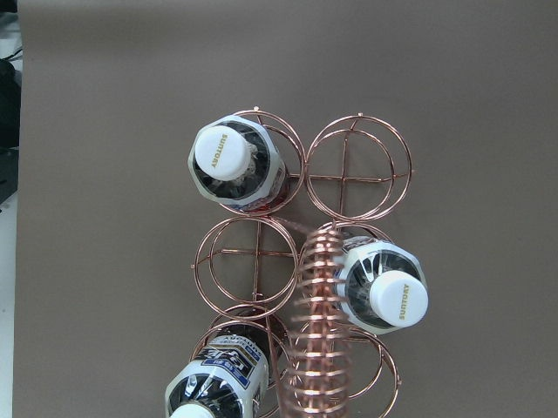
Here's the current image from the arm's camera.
est. distance the point at [75, 297] to the point at [125, 59] (mm) = 279
distance between the point at [125, 263] and the point at [467, 372] (mm) = 401
dist the point at [518, 161] to the point at [90, 227] (mm) = 482
depth at the point at [125, 263] (mm) = 464
depth to the point at [125, 59] (mm) = 459
the point at [518, 161] camera distance (mm) = 438
